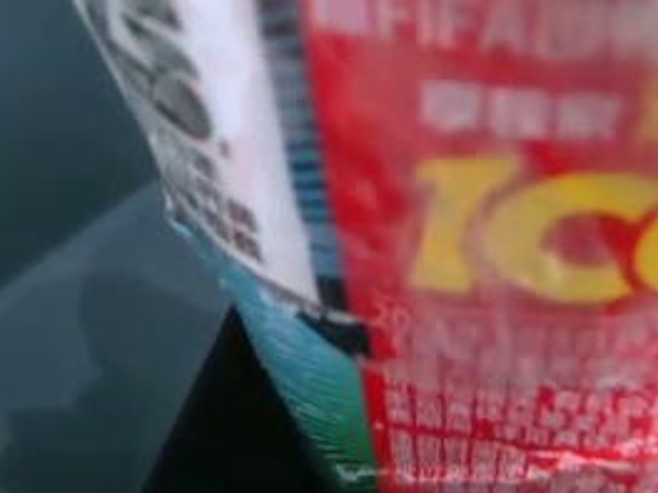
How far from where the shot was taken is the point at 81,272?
0.31m

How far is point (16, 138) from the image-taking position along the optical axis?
0.34m

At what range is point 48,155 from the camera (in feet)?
1.11

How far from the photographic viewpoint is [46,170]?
13.15 inches

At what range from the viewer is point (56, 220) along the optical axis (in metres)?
0.32
